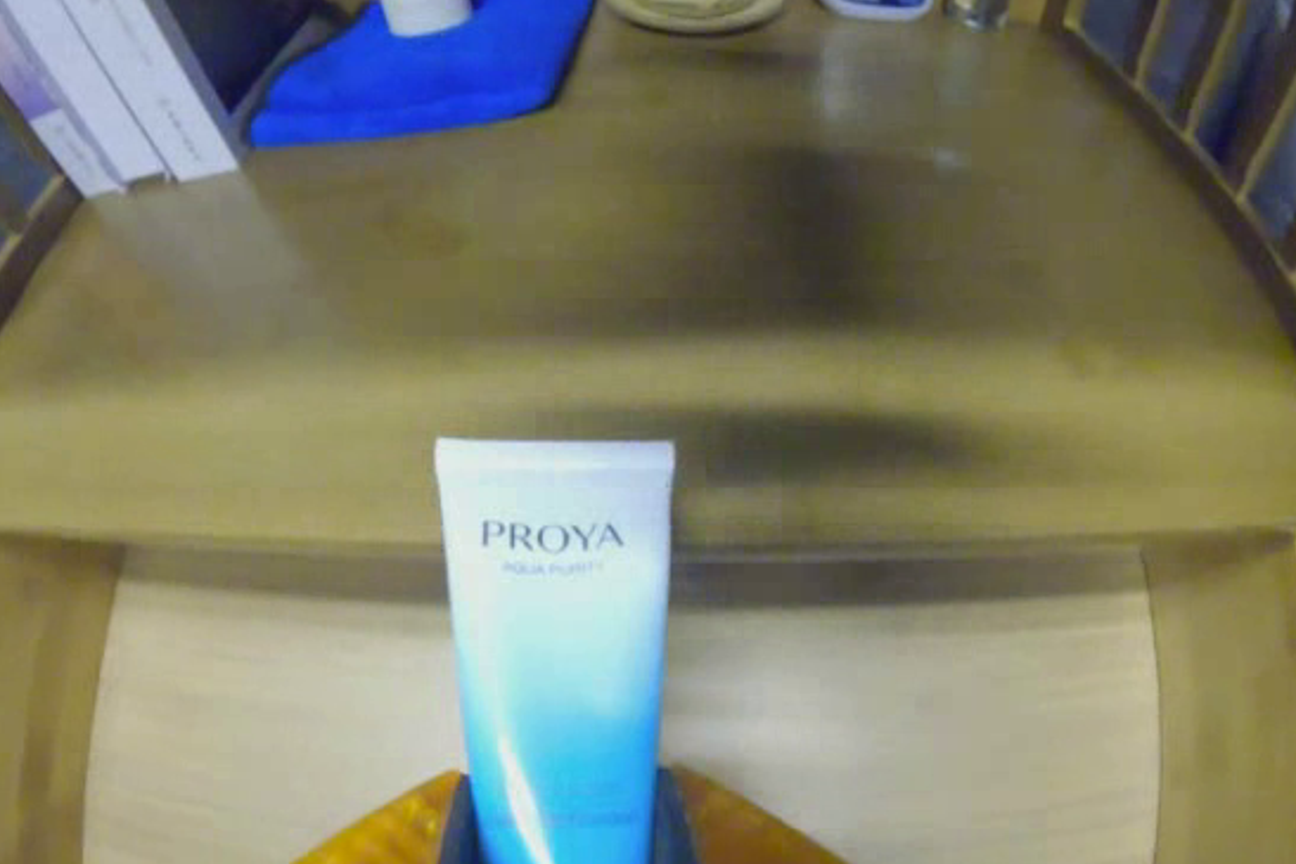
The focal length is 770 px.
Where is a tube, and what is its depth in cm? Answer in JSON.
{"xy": [548, 507], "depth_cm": 11.2}
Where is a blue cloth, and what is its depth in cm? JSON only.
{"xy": [380, 86], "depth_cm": 27.2}
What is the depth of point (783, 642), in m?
0.268
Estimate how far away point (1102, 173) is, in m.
0.233
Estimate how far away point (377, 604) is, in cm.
29.9
